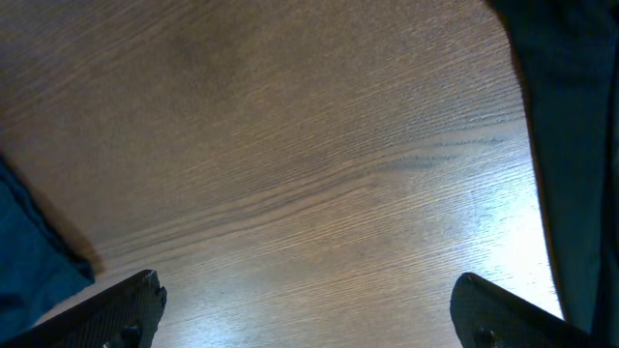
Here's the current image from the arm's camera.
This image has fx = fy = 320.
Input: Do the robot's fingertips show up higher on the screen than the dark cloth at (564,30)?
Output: no
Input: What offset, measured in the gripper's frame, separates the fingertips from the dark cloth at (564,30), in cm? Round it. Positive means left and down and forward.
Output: (-16, -7, 15)
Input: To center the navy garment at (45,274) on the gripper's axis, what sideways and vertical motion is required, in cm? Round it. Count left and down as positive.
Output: (27, 16)
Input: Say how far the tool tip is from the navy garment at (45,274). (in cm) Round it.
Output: 36
